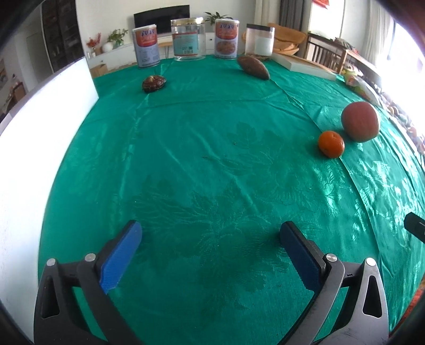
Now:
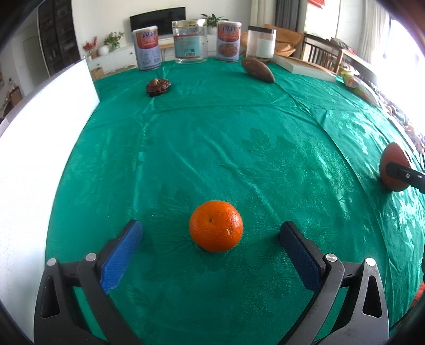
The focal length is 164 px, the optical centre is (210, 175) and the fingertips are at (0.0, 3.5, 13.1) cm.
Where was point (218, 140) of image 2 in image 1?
[204, 133]
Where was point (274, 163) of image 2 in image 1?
[258, 155]
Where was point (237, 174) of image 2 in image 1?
[218, 165]
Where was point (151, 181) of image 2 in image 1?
[138, 171]
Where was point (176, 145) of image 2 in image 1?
[164, 138]
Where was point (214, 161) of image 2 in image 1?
[197, 153]
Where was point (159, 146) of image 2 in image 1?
[148, 138]
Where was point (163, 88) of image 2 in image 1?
[158, 85]
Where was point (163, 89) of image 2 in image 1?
[158, 86]
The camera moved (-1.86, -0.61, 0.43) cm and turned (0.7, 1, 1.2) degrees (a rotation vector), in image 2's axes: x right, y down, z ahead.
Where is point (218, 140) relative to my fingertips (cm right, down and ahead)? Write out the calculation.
Match in image 1: (204, 133)
Lens distortion: small
Corrected for the turn = (204, 133) rotated by (-0.7, -1, -1.2) degrees = (200, 135)
Shift in x = 200 - 218 = -18 px
Pixels from centre = 200 - 210 = -10 px
Depth = (focal length * move right - pixels from centre * move ahead) / shift = (164 * (-1.86) - (-10) * 0.43) / (-18) = (-305.04 - (-4.3)) / (-18) = -300.74 / (-18) = 16.7 cm
Right of the camera = (x - centre x) * depth / focal length = (218 - 210) * 16.7 / 164 = 0.8 cm
Down from the camera = (y - centre y) * depth / focal length = (140 - 175) * 16.7 / 164 = -3.6 cm
From the fingertips = (right, down, depth) - fingertips = (0.8, -3.6, 16.7) - (0.0, 3.5, 13.1) = (0.8, -7.1, 3.6) cm
Is that point where the fingertips would close? no
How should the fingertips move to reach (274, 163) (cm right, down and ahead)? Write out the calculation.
Match in image 1: (258, 155)
Lens distortion: too large to triangulate
Estimated depth ≈ 14.9 cm
Right of the camera ≈ 6.1 cm
Down from the camera ≈ -1.2 cm
From the fingertips = (right, down, depth) - fingertips = (6.1, -1.2, 14.9) - (0.0, 3.5, 13.1) = (6.1, -4.7, 1.8) cm
Is that point where the fingertips would close? no
